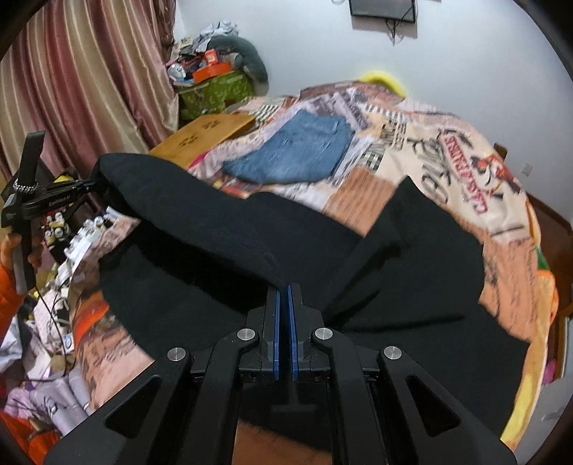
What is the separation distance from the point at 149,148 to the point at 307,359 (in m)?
1.850

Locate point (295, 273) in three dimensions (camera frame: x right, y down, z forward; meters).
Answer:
(0.015, 0.033, 0.207)

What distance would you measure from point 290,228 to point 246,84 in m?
1.717

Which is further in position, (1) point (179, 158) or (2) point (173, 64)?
(2) point (173, 64)

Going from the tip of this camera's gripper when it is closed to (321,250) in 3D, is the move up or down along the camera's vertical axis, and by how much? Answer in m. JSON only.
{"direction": "up", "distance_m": 0.023}

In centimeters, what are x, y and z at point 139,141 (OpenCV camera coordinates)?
(-106.0, -72.6, 130.3)

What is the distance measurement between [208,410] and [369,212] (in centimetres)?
30.8

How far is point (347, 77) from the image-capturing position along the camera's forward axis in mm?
1164

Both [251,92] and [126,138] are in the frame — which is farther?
[251,92]

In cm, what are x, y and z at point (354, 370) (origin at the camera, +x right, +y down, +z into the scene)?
(2.3, 4.2, 5.8)

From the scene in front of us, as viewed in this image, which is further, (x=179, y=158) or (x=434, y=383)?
(x=179, y=158)

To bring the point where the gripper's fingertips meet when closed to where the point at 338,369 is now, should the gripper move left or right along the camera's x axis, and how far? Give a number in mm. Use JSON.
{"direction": "right", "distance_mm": 17}

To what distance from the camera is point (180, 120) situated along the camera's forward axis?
1.504 meters

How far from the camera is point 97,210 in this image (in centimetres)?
125.5

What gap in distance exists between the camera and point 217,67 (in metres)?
1.159

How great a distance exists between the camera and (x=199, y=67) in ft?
4.063

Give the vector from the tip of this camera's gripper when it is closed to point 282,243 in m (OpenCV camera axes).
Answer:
(0.001, -0.030, 0.105)

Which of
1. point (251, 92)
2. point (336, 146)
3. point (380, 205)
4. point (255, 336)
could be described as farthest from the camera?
point (251, 92)

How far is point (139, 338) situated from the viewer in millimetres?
158

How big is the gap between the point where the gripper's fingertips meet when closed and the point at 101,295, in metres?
0.268

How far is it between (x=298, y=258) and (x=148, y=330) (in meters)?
0.164

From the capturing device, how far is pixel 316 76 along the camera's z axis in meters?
1.263

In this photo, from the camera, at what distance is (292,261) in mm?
217

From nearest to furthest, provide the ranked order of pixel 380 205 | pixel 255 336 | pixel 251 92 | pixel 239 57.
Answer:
pixel 255 336 < pixel 380 205 < pixel 239 57 < pixel 251 92

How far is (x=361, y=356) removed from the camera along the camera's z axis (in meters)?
0.069

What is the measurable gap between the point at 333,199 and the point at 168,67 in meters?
1.942
